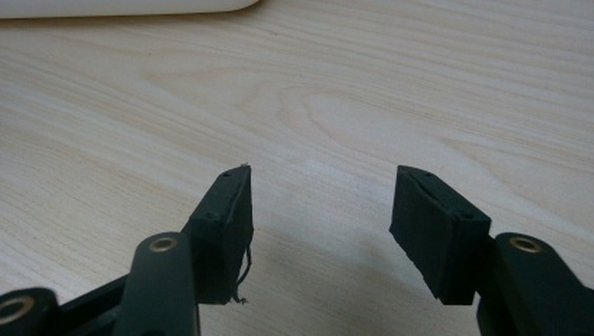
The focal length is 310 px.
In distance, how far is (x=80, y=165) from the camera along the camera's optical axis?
5.51 inches

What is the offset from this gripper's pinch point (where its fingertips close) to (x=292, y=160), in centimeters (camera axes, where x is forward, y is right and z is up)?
(2.6, -1.1, 1.0)

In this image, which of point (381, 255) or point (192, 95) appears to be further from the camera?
point (192, 95)

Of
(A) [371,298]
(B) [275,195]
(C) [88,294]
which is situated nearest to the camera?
(C) [88,294]

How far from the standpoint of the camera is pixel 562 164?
13.5 cm

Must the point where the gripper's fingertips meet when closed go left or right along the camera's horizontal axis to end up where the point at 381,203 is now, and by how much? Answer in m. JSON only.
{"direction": "right", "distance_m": 0.027}

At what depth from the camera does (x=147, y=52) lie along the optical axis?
0.178 m

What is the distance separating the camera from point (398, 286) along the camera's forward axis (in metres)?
0.111

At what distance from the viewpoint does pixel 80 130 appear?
150 mm

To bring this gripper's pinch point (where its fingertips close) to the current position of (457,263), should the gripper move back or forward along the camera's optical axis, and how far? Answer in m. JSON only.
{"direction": "back", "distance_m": 0.043}

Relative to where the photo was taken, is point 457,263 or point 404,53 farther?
point 404,53

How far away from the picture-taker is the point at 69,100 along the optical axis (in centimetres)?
16.1

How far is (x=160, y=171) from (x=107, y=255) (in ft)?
0.131

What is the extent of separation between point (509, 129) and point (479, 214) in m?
0.102

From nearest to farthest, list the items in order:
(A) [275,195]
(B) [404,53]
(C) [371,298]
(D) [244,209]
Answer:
(D) [244,209]
(C) [371,298]
(A) [275,195]
(B) [404,53]

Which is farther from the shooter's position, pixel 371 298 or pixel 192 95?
pixel 192 95

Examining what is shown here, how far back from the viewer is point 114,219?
0.415 feet

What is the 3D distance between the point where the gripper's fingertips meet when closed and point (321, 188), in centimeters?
1.9

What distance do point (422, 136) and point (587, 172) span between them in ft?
0.233

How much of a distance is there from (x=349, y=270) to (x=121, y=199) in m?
0.100

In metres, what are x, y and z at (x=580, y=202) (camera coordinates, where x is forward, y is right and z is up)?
(0.126, 0.118, -0.014)

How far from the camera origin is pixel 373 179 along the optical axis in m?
0.133

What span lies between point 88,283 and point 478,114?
0.186 meters

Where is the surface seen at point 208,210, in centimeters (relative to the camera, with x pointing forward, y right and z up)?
(7.1, -2.1, -1.0)

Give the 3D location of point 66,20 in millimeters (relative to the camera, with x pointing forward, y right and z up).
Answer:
(195, -148, 95)

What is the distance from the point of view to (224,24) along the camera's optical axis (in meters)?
0.189

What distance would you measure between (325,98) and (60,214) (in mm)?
131
